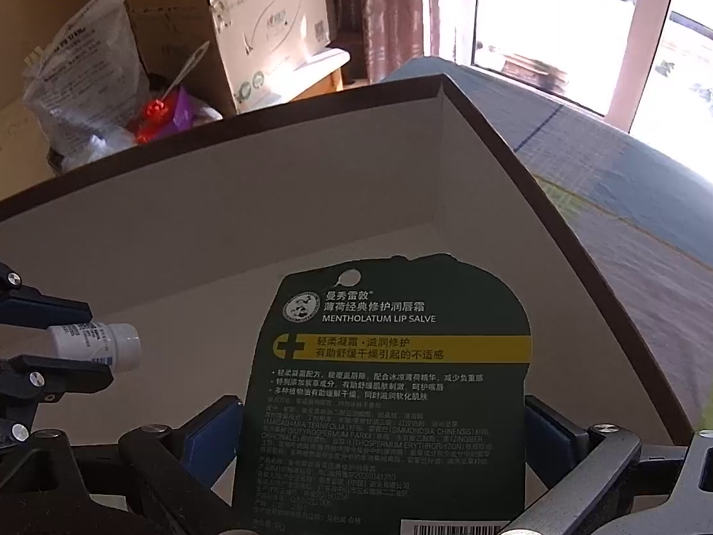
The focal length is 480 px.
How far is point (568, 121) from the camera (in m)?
0.403
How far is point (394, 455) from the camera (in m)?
0.123
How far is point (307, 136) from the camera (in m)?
0.241
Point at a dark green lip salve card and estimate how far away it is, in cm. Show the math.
Location: (385, 406)
Edges: (246, 400), (523, 398)
Size in the image = √((523 - 246)² + (400 - 398)²) = 277 px
Actual size ≈ 7.9 cm
Distance = focal length · actual size / size in the image = 480 · 7.9 / 277 = 13.7 cm
